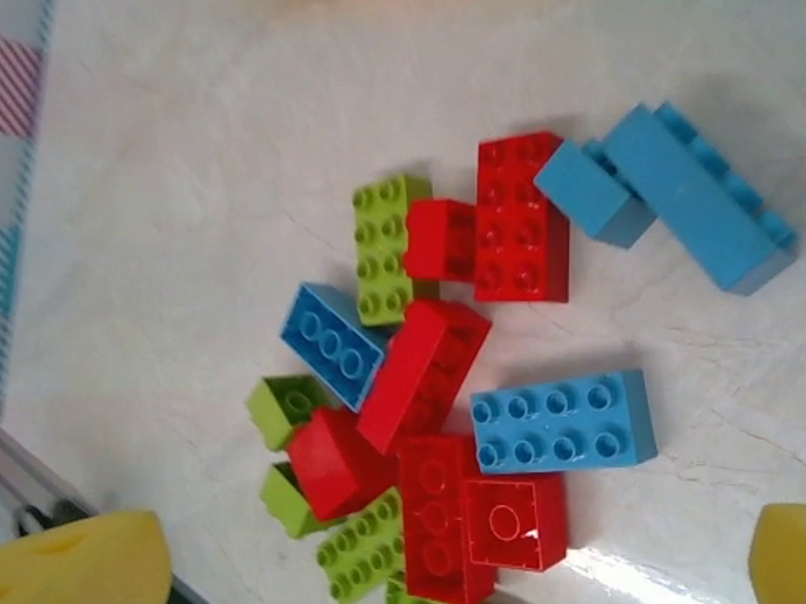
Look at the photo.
### A person stands in front of the camera, facing it. Which of their hands, left or right, is nearer to the blue lego near (681, 178)?
[A] right [B] left
B

### Was the camera aimed too far right to have the blue brick near (583, 422) centred?
[A] no [B] yes
A

